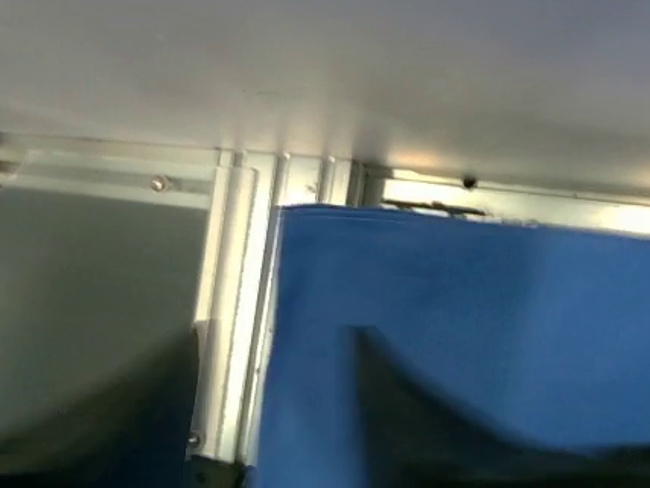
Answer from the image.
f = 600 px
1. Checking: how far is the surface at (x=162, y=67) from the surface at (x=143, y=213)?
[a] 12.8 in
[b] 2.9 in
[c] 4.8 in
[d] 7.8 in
d
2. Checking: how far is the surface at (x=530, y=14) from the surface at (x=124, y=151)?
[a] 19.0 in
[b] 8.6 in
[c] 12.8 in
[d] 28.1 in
c
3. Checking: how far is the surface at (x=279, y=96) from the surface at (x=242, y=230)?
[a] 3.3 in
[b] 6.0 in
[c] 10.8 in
b
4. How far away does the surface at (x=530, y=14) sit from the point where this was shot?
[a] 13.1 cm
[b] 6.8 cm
a
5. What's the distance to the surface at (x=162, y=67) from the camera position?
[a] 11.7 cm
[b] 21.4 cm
b
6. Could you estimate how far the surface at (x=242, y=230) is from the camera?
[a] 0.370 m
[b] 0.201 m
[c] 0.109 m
a
